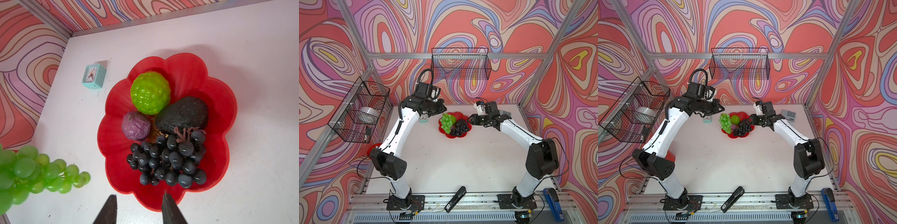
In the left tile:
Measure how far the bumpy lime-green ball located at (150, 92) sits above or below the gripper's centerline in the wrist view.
up: 1.4 centimeters
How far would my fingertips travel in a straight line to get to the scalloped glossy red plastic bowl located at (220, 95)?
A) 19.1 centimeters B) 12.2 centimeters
A
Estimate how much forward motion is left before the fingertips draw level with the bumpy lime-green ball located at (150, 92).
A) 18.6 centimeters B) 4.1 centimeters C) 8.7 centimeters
A
